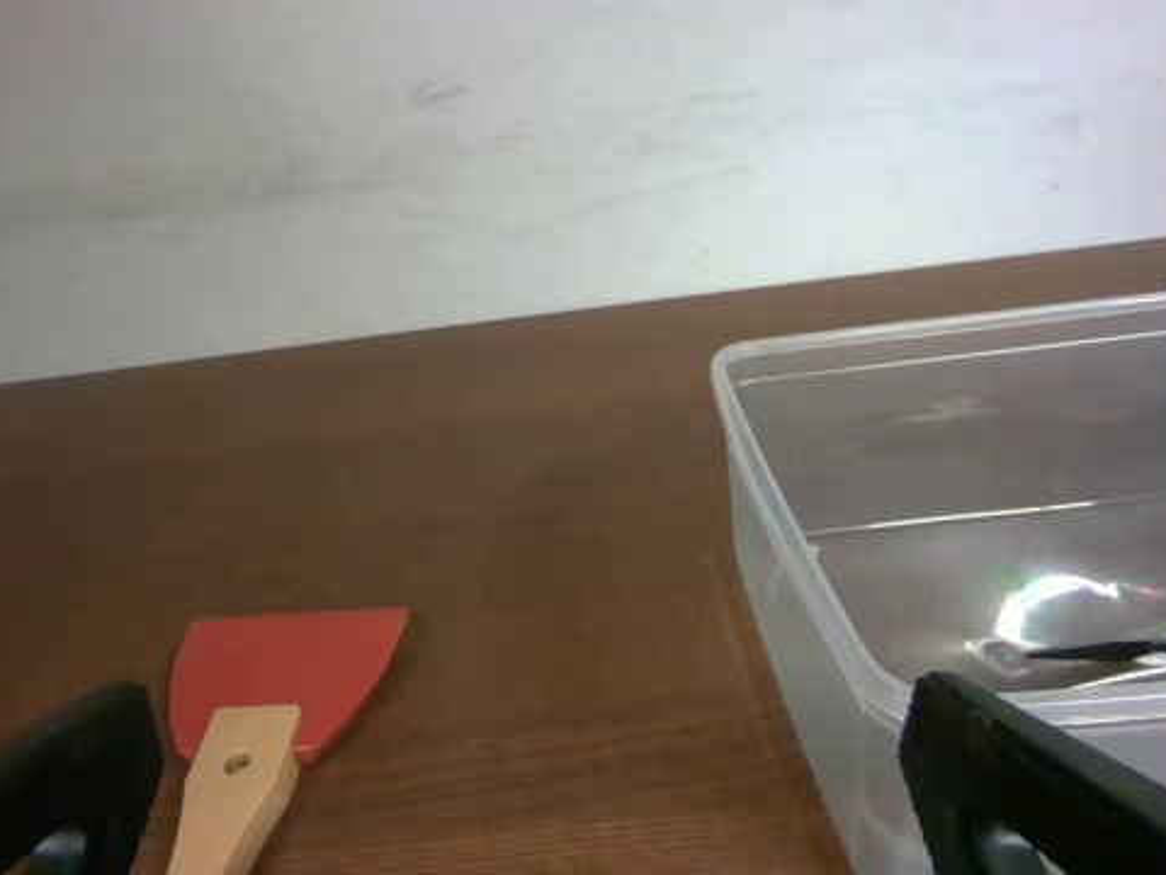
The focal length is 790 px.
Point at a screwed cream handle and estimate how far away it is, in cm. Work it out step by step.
Position in the image: (239, 781)
Opposite edges: (185, 780), (288, 801)
Size in the image = √((288 − 185)² + (801 − 780)²) = 105 px
Actual size ≈ 3.6 cm
Depth = focal length × actual size ÷ size in the image = 790 × 3.6 ÷ 105 = 27.1 cm
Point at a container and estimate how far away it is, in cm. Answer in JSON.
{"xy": [1016, 475], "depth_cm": 35.2}
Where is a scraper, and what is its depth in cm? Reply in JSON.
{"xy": [278, 672], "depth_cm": 31.3}
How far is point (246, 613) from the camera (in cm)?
36.7
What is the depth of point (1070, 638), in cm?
30.2
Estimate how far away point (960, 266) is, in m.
0.607
